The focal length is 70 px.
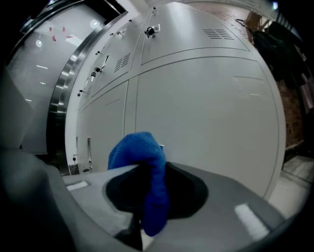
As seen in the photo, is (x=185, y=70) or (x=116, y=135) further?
(x=116, y=135)

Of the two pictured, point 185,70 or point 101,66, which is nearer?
point 185,70

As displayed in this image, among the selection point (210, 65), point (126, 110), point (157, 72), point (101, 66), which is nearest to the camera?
point (210, 65)

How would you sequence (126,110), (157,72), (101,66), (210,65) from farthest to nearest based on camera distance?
(101,66) → (126,110) → (157,72) → (210,65)

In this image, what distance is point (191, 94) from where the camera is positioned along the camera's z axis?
99mm

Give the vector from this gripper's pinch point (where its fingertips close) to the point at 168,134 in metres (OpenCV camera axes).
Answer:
(0.023, -0.038, 0.002)

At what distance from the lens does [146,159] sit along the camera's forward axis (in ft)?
0.29

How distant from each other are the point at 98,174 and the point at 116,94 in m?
0.18

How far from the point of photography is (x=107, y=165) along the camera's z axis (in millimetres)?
167

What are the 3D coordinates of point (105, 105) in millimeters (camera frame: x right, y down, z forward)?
(-156, -59, 191)

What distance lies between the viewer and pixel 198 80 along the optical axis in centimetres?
9.5

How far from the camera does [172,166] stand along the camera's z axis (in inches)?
3.33

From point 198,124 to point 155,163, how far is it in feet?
0.25

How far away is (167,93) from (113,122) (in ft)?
0.46

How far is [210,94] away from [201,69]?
0.05 m

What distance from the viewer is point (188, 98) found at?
0.10 metres

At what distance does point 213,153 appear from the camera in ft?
0.26

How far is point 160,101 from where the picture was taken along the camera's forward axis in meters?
0.12

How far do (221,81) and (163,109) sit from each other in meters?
0.10

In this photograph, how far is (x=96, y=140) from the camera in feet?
0.66

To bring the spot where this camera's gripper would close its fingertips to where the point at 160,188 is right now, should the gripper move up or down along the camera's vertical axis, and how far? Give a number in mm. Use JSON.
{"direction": "down", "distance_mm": 36}

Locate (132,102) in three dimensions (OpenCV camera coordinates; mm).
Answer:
(-50, -47, 144)

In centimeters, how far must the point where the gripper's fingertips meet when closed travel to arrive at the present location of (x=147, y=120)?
6.5

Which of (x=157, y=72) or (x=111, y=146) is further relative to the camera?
(x=111, y=146)

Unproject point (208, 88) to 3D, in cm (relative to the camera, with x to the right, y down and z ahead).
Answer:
(7.5, -5.3, 8.9)

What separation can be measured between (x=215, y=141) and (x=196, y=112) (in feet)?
0.15

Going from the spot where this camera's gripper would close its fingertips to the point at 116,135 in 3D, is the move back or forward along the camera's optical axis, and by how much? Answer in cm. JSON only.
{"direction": "forward", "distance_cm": 4.9}
